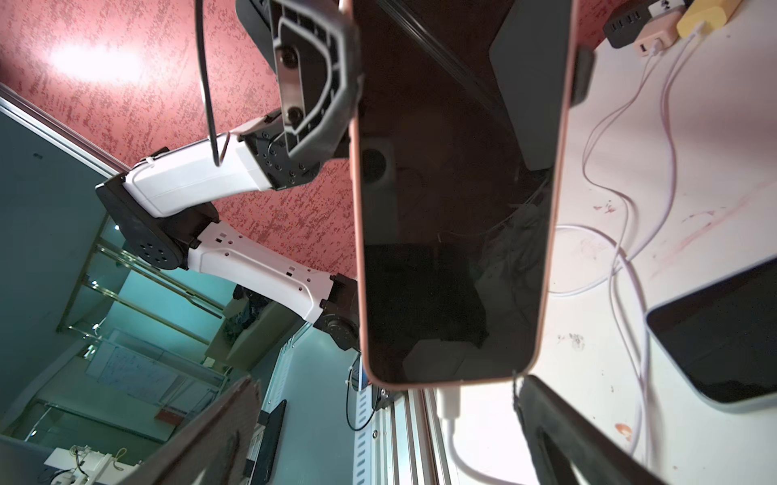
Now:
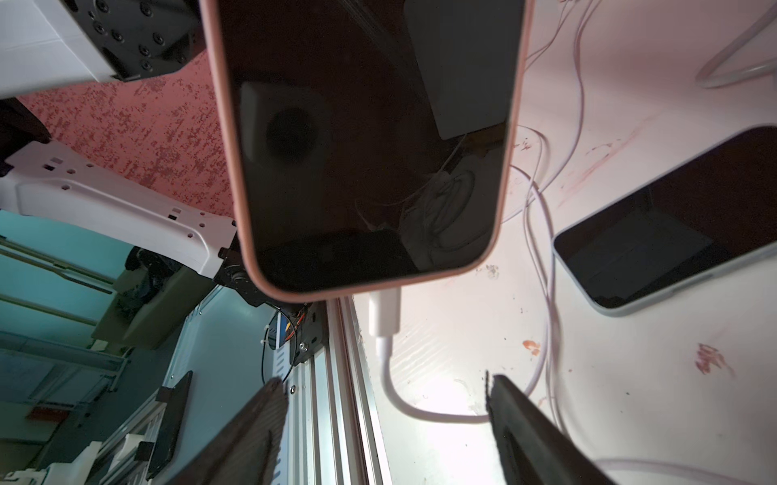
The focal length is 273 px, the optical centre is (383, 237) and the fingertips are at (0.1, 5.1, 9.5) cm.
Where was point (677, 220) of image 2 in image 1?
out of view
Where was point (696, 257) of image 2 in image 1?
out of view
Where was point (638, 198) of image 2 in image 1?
[751, 276]
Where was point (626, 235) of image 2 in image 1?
[734, 318]
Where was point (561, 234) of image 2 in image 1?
[656, 309]
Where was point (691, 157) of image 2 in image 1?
out of view
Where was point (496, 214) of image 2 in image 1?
[538, 324]
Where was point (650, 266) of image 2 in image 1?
[771, 358]
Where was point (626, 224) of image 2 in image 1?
[734, 306]
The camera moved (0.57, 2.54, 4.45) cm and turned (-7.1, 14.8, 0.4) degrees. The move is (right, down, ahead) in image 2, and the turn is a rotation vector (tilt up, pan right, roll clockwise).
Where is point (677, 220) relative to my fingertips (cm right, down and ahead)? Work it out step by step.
In image 1: out of view, so can't triangulate
Depth ≈ 18.6 cm
Right of the camera ≈ 20.2 cm
Down from the camera ≈ -1.1 cm
From the fingertips = (right, down, depth) − fingertips = (20.2, -1.1, 18.6) − (0.1, 5.1, 9.5) = (20.1, -6.2, 9.1) cm
Would the fingertips close on that exact spot? no
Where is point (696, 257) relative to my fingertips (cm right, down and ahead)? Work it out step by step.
In image 1: out of view, so can't triangulate
Depth ≈ 17.0 cm
Right of the camera = (x − centre x) × depth ÷ focal length = (696 − 383) × 17.0 ÷ 273 = 19.5 cm
Down from the camera = (y − centre y) × depth ÷ focal length = (257 − 237) × 17.0 ÷ 273 = 1.2 cm
From the fingertips = (right, down, depth) − fingertips = (19.5, 1.2, 17.0) − (0.1, 5.1, 9.5) = (19.4, -3.9, 7.5) cm
Would the fingertips close on that exact spot? no
